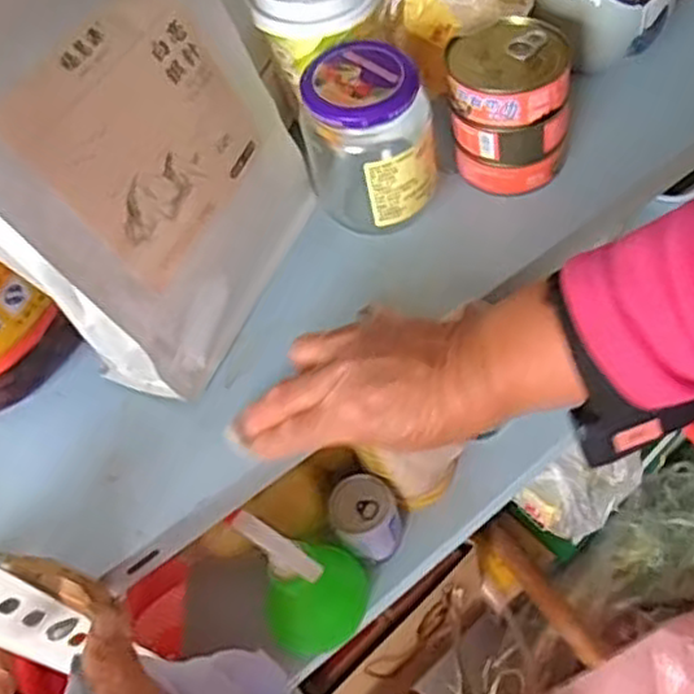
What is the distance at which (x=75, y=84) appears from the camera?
1.303ft

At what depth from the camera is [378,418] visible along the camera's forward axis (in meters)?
0.42

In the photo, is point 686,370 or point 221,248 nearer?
point 686,370

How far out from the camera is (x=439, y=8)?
0.50 m

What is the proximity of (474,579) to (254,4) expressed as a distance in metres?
0.82

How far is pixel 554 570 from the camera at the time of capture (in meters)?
1.12

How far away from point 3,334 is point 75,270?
86 millimetres

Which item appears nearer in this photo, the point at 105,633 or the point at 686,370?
the point at 686,370

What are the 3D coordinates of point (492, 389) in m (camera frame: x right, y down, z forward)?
(0.076, 0.021, 0.406)

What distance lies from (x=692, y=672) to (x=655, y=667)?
45 mm

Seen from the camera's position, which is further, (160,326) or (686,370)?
(160,326)

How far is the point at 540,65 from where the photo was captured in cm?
49.3

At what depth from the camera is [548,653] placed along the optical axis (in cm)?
108.0

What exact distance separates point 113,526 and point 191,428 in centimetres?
6.6

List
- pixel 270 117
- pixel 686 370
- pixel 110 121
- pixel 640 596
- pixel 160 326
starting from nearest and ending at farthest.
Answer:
pixel 686 370
pixel 110 121
pixel 160 326
pixel 270 117
pixel 640 596

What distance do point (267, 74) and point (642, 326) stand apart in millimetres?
327

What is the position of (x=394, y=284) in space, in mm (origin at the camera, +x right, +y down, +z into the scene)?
(35, -45, 555)

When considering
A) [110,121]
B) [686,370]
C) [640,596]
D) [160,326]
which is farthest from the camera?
[640,596]

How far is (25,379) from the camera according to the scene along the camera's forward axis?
1.675 feet

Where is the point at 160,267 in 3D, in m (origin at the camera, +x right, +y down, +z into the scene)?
(-0.100, -0.046, 0.455)

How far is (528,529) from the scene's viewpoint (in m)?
1.12

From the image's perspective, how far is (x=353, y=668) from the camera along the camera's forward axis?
3.021 feet

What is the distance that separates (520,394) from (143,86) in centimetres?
25.3
